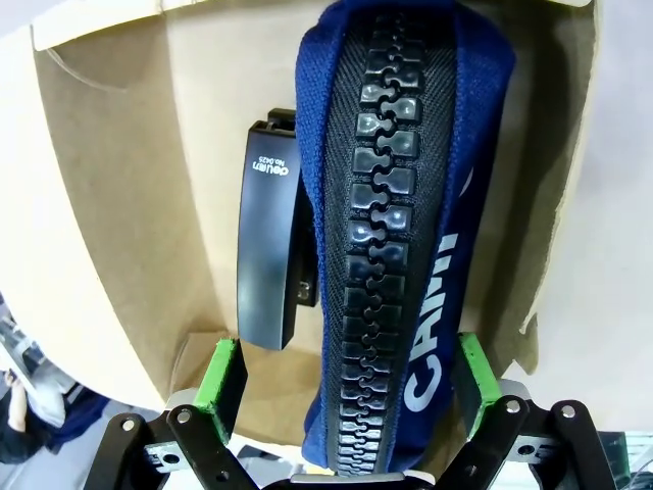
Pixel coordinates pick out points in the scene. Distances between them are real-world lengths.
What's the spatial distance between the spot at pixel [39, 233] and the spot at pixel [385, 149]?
17.7 centimeters.
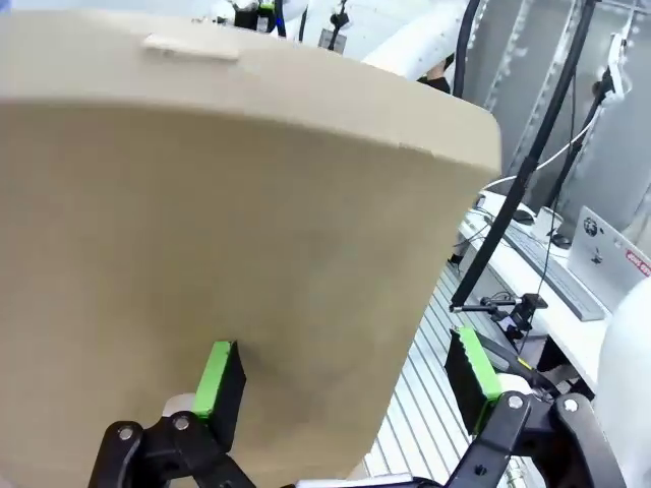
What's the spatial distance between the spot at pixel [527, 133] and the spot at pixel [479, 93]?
68.3 centimeters.
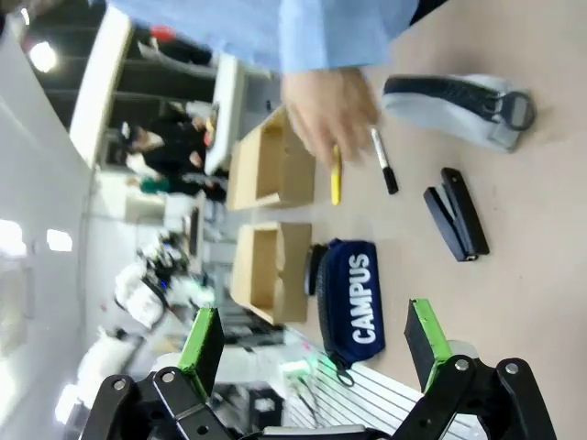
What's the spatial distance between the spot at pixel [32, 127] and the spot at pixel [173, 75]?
323.4 centimeters.
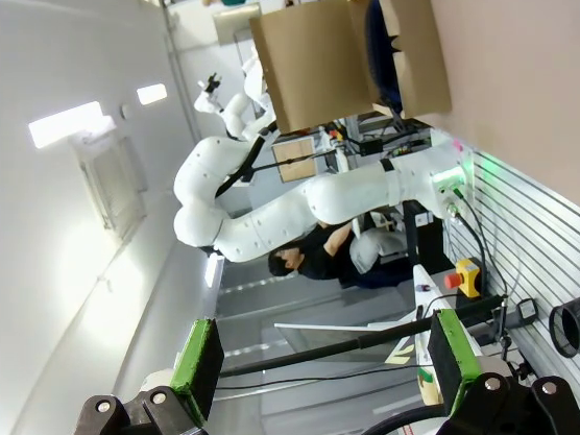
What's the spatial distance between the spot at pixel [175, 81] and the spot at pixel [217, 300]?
308.7 centimeters.
